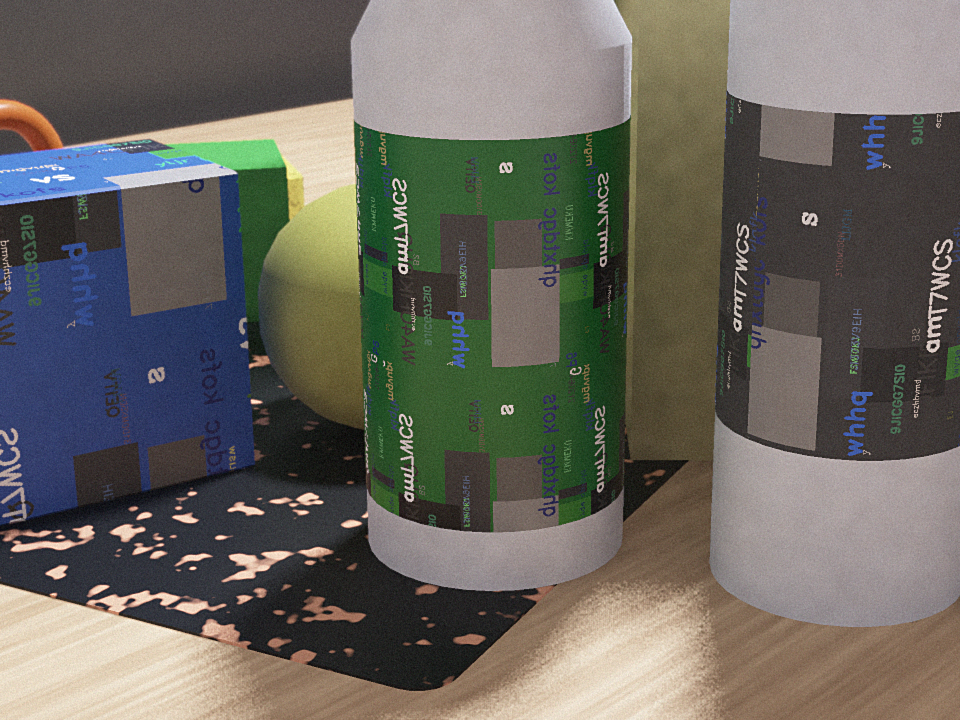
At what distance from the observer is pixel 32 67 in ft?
3.196

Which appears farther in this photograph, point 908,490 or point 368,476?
point 368,476

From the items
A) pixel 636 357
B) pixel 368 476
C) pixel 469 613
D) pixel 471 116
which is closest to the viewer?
pixel 471 116

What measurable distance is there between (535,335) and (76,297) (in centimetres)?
12.7

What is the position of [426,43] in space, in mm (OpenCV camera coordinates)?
(-11, -67, 343)

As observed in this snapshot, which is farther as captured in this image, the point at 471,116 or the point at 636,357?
the point at 636,357

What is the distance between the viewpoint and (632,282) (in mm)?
448

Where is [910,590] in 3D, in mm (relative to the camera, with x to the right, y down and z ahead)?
(96, 51, 361)

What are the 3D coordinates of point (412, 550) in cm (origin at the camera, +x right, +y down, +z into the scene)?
(-1.6, 4.5, 38.3)

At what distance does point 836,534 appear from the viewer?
35.5cm

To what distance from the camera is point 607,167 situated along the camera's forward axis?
1.181 feet

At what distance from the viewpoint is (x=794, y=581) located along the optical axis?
36.2cm

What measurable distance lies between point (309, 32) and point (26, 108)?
58.4 centimetres

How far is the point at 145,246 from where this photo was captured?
419mm

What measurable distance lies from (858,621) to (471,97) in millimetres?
144

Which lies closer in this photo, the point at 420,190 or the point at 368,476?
the point at 420,190

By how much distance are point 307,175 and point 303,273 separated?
1.311ft

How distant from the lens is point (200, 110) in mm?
1071

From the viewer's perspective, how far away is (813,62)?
0.327 meters

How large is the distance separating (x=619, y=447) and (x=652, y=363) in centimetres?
6.2

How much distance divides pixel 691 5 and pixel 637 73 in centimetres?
2.2

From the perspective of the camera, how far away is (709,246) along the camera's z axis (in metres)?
0.436

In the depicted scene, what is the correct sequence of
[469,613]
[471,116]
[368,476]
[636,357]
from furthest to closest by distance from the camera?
[636,357], [368,476], [469,613], [471,116]
